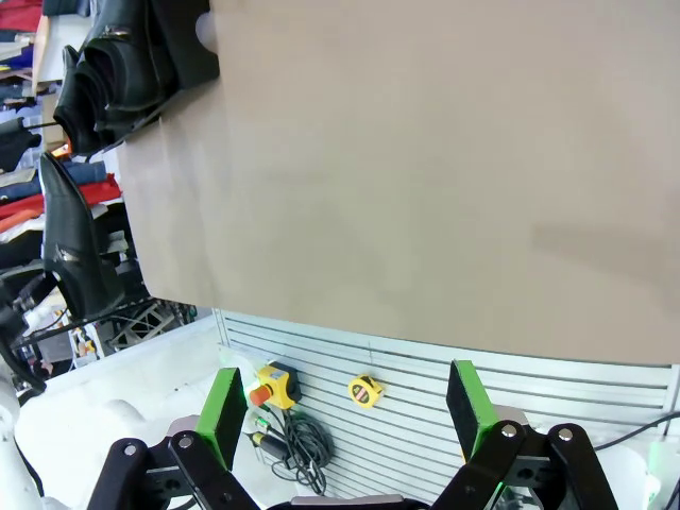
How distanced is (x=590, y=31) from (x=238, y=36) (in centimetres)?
43.4

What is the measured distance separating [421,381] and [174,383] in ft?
5.366

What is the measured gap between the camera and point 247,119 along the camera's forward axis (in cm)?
49.0

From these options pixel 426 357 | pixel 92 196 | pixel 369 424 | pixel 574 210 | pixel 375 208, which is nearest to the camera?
pixel 574 210

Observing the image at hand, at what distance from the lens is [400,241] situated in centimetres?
38.9

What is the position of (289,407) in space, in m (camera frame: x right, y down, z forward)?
(-0.119, 0.349, 0.877)

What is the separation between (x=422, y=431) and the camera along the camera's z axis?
629 mm

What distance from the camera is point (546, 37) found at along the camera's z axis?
0.239 meters

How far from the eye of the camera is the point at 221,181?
565mm

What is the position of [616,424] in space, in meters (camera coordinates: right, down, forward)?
(0.370, 0.217, 0.389)

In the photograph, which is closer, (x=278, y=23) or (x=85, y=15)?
(x=278, y=23)

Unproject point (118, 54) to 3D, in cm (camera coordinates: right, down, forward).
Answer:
(-29.3, -27.5, 40.3)

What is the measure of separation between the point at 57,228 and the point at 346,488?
0.826 metres

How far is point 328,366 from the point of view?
74.3 cm

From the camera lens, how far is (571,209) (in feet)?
0.888

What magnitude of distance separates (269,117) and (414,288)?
278 mm

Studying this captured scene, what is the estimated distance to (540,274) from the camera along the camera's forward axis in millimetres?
302

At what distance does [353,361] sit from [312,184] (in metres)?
0.375

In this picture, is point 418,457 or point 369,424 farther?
point 369,424

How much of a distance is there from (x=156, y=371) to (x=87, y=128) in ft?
4.868

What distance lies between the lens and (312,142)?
428 millimetres

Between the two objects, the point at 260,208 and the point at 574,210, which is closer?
the point at 574,210

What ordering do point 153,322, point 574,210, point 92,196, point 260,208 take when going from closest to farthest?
point 574,210 → point 260,208 → point 92,196 → point 153,322
